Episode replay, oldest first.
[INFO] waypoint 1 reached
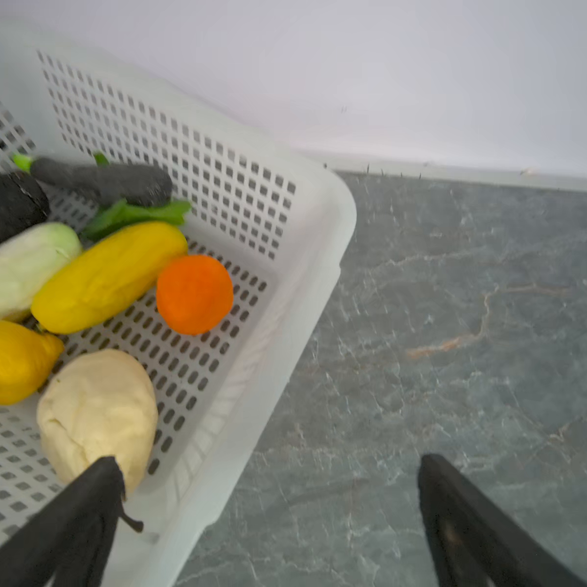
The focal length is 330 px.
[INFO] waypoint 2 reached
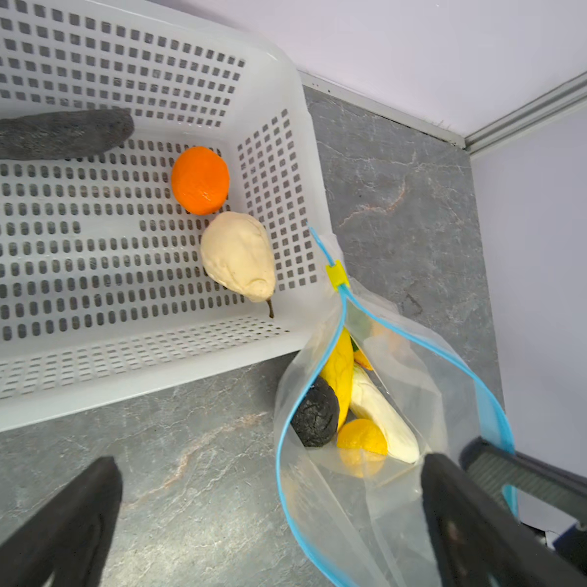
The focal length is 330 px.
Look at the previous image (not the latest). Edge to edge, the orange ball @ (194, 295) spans 5.8cm.
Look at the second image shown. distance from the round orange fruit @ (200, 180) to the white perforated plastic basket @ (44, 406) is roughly 21.3cm
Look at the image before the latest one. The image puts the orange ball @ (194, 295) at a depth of 24.5cm.
